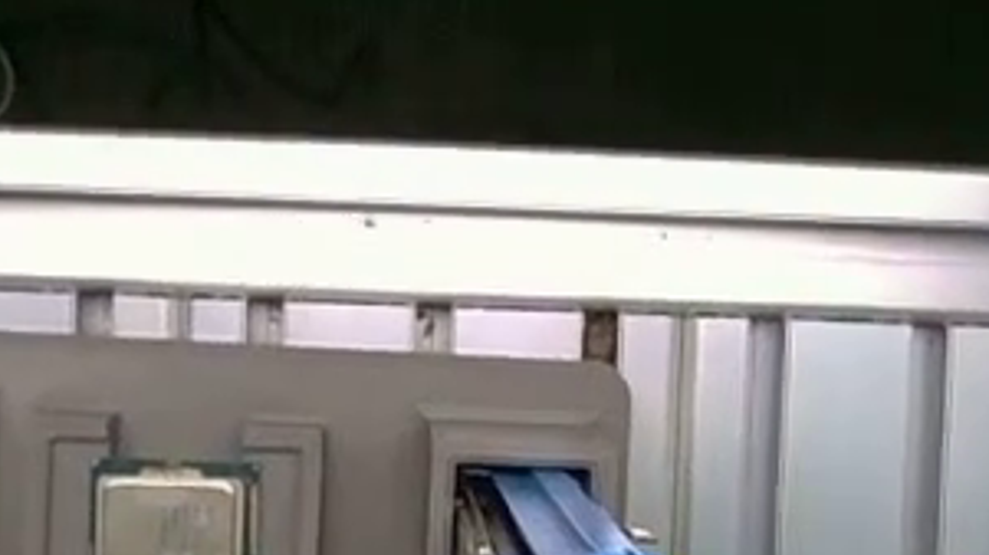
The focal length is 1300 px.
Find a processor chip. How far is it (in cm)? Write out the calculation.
Pixel: (169, 520)
Endpoints: (93, 545), (251, 545)
Apparent span = 251 - 93 = 158 px
Physical span ≈ 3.5 cm
Depth = focal length · physical span / apparent span = 1300 · 3.5 / 158 = 28.8 cm
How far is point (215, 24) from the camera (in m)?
1.133
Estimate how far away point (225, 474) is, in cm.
28.9
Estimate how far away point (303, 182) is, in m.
0.307
